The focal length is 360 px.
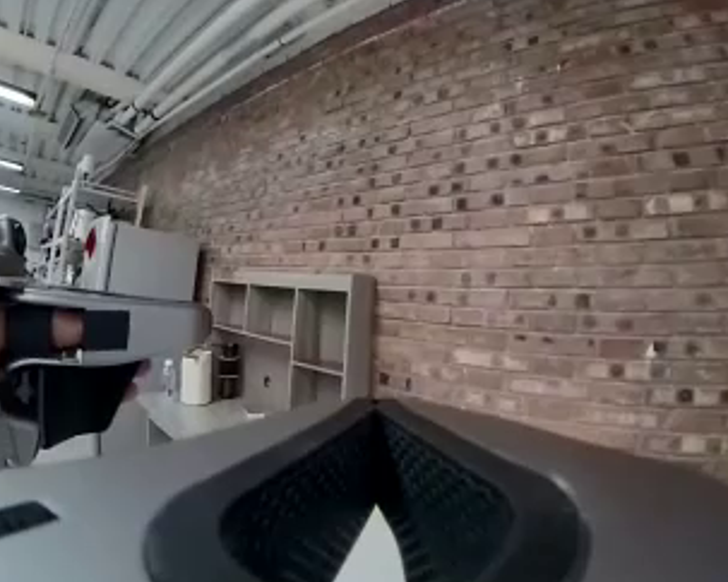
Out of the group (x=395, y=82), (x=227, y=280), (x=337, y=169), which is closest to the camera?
(x=395, y=82)

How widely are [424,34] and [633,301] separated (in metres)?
1.221

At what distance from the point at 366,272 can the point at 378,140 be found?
51.8 cm

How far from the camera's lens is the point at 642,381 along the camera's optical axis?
76.7cm

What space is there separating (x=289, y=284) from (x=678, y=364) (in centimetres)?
123.2

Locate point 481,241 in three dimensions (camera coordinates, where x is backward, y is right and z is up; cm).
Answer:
(-105.3, 35.4, 14.2)

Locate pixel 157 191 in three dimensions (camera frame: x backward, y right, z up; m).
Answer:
(-2.819, -1.793, 0.811)

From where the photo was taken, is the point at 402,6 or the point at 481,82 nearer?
the point at 481,82

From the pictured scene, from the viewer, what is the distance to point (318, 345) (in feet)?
4.613

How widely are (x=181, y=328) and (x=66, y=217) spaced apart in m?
3.604

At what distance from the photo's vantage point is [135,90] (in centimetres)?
260.0

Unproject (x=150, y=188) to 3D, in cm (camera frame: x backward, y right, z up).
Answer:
(-298.0, -197.7, 88.2)

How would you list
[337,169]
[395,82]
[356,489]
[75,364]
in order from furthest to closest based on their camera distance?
[337,169] > [395,82] > [75,364] > [356,489]

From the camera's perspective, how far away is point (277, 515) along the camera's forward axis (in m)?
0.074

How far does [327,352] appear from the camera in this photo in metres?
1.377

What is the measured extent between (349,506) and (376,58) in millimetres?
1656

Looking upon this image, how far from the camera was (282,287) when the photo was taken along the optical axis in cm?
140.0

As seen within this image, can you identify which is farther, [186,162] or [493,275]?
[186,162]

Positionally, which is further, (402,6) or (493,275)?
(402,6)

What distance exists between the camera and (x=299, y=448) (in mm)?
84

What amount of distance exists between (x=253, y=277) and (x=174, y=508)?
152.8 cm

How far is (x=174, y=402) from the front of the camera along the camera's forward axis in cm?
151.8

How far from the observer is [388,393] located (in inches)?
48.66
